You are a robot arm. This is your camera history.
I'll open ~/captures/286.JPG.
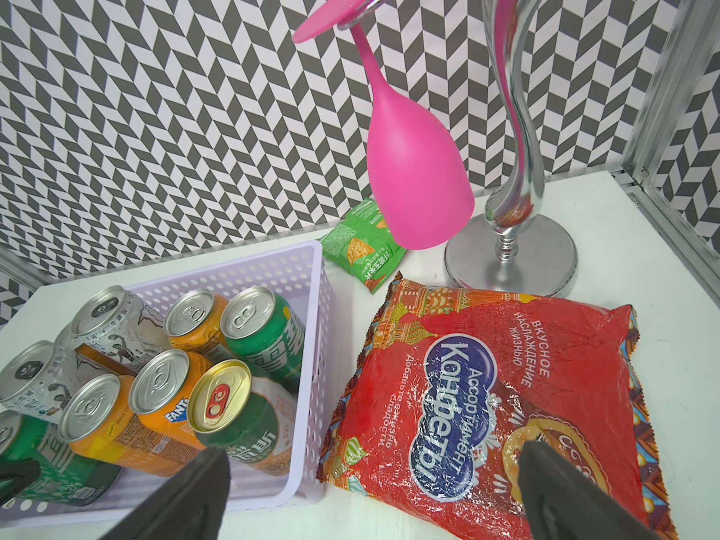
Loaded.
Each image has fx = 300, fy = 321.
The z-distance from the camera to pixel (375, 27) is 347 millimeters.
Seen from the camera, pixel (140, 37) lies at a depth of 360 millimeters.
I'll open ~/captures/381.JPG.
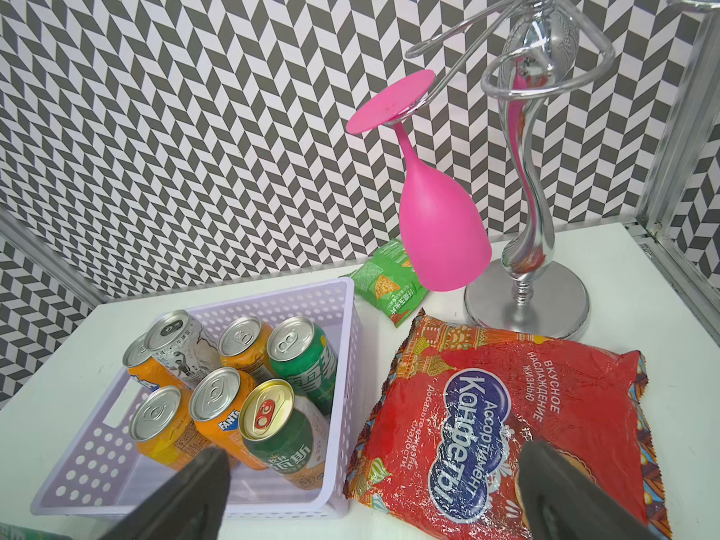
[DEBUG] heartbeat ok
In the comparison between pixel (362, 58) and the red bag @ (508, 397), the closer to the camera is the red bag @ (508, 397).
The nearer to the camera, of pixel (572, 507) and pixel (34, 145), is pixel (572, 507).
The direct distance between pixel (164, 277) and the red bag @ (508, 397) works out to 711 millimeters.
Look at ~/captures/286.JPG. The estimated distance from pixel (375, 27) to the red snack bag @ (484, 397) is 372 millimeters.
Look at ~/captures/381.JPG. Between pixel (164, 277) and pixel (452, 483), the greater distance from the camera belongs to pixel (164, 277).
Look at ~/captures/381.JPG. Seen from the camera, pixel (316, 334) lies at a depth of 316 millimeters.
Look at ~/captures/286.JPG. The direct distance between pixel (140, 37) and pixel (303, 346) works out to 388 millimeters.
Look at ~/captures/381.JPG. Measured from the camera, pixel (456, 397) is 295 millimeters away.
